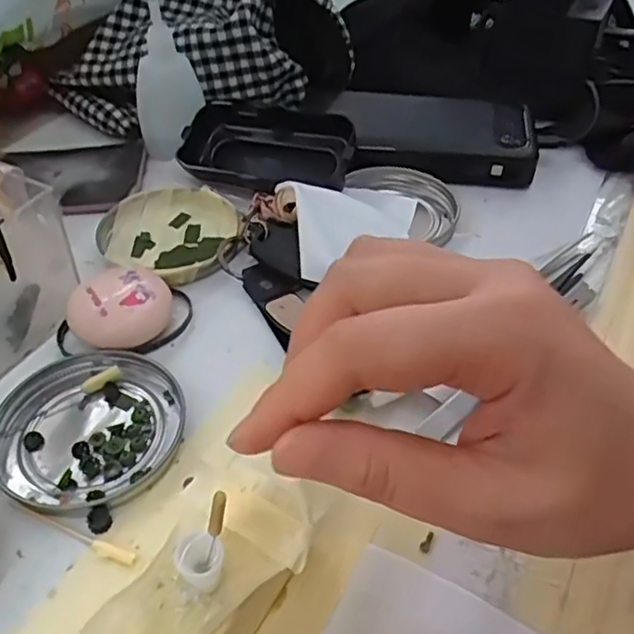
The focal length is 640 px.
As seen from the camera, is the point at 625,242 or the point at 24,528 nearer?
the point at 24,528

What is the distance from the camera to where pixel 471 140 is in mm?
398

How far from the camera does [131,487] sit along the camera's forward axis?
0.846 feet

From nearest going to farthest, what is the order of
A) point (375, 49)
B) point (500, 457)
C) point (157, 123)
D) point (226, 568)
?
1. point (500, 457)
2. point (226, 568)
3. point (157, 123)
4. point (375, 49)

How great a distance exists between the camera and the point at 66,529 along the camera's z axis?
246 millimetres

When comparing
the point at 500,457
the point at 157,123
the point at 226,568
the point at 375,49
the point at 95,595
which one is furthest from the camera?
the point at 375,49

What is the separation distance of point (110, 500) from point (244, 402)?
0.07 meters

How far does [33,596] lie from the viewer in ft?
0.75

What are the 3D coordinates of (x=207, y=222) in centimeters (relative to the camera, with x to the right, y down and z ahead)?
(-6.5, -5.6, 38.1)

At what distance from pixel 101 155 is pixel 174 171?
0.06 meters

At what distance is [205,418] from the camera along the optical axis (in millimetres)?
284

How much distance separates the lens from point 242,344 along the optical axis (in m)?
0.31

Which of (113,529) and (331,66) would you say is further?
(331,66)

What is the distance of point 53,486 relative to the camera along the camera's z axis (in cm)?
25.8

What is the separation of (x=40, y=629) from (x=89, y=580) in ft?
0.07

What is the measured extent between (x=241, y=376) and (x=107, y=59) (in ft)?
0.90

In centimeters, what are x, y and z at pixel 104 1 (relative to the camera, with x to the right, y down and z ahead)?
(-15.2, -22.5, 45.6)

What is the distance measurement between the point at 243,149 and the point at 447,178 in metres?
0.13

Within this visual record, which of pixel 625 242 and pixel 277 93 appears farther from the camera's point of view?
pixel 277 93

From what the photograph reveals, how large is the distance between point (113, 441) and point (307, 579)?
0.10m

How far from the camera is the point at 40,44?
457 mm

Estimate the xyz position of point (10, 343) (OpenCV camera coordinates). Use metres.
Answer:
(-0.146, 0.013, 0.305)

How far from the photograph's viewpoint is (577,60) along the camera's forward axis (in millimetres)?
495
